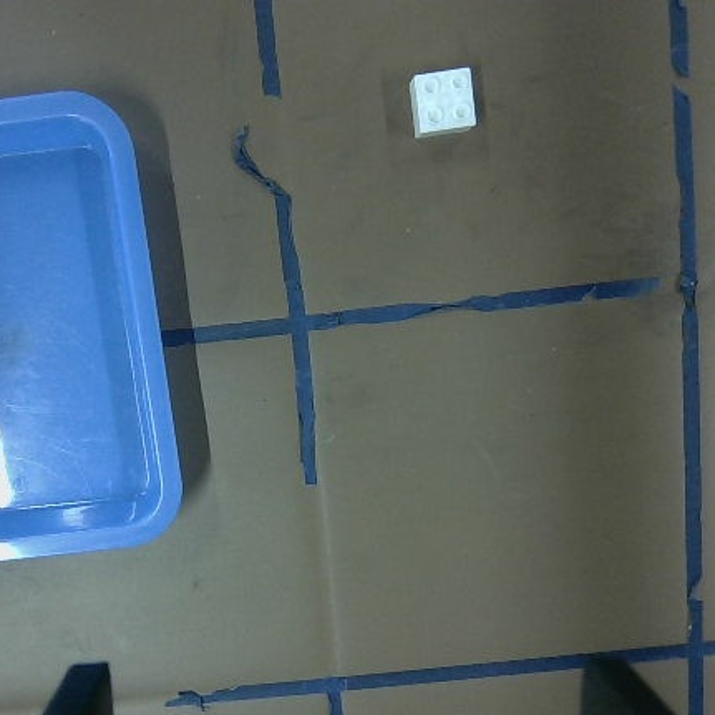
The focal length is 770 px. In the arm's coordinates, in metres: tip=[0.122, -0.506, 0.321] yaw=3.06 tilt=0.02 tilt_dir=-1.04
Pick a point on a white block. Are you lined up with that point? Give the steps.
White block: pixel (442, 95)
Where the gripper would land: (312, 440)
Offset right in the image: about 0.077 m
Offset up in the image: about 0.199 m
Image right, in the arm's axes = (cos(yaw), sin(yaw)) = (cos(3.06), sin(3.06)) = (-0.997, 0.082)
Image up, in the arm's axes = (-sin(yaw), cos(yaw)) = (-0.082, -0.997)
Move = offset right * image right + offset up * image up = 0.077 * (-0.997, 0.082) + 0.199 * (-0.082, -0.997) = (-0.093, -0.192) m
Goal = tip + move = (0.122, -0.506) + (-0.093, -0.192) = (0.029, -0.698) m
Length of the move = sqrt((-0.093)^2 + (-0.192)^2) = 0.213 m
Lined up (within 0.02 m)? 0.213 >= 0.02, so no
